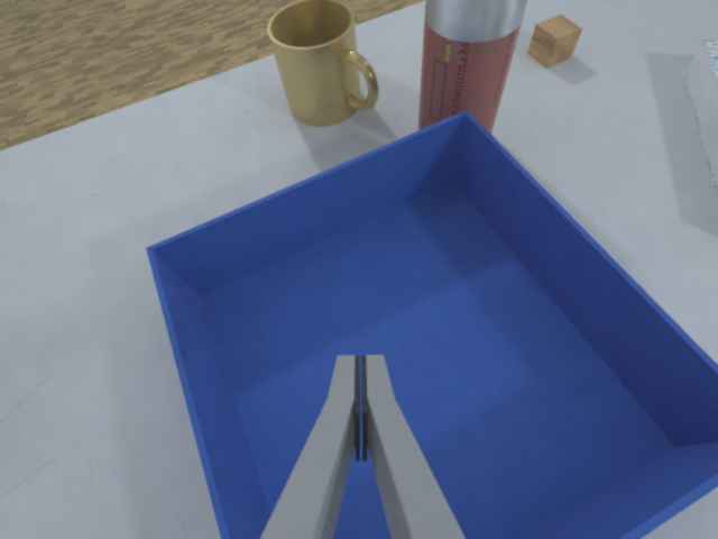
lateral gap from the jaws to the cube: Right: 0.19 meters.
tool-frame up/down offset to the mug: Up: 0.10 meters.
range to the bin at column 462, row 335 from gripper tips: 0.16 meters.
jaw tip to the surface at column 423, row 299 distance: 0.17 meters.
